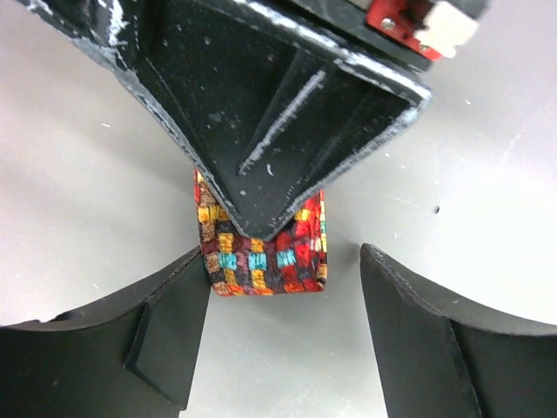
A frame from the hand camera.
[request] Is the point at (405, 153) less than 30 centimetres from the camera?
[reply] Yep.
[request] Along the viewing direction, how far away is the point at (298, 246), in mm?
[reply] That's 123 millimetres.
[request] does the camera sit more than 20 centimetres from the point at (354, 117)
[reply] Nope.
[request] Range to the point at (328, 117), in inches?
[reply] I'd say 3.1 inches.
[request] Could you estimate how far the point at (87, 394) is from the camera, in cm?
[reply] Maybe 6.2 centimetres.
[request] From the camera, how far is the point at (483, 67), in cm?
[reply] That's 14.3 centimetres.
